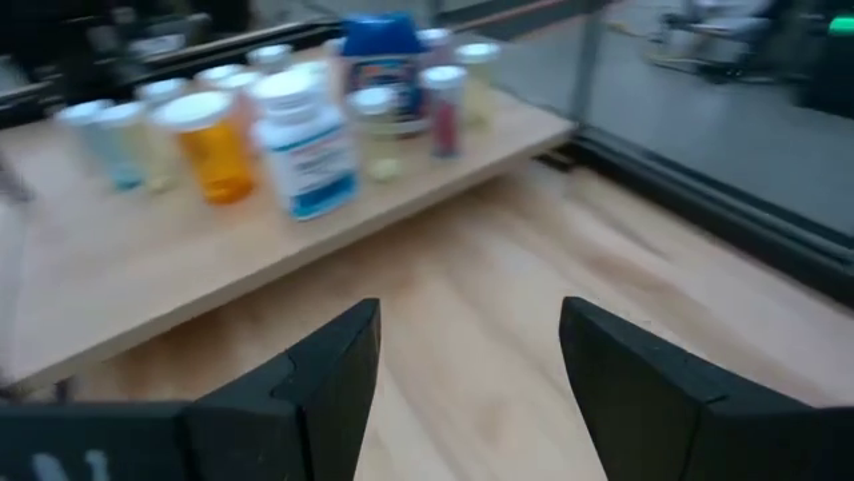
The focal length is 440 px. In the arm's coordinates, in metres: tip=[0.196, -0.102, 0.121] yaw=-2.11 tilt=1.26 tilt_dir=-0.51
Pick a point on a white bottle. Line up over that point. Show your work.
White bottle: pixel (300, 132)
Where the gripper would land: below the picture
Gap right in the picture ≈ -0.093 m
Gap up in the picture ≈ 0.163 m
Picture right, in the arm's axes = (cos(yaw), sin(yaw)) = (cos(-2.11), sin(-2.11)) = (-0.513, -0.858)
Picture up, in the arm's axes = (-sin(yaw), cos(yaw)) = (0.858, -0.513)
Move = gap right × picture right + gap up × picture up = -0.093 × (-0.513, -0.858) + 0.163 × (0.858, -0.513) = (0.188, -0.004) m
New position = tip + move = (0.196, -0.102) + (0.188, -0.004) = (0.384, -0.106) m
Length of the move = √(0.188² + (-0.004)²) = 0.188 m
Lined up before the move (within 0.02 m)? 0.188 ≥ 0.02, so no
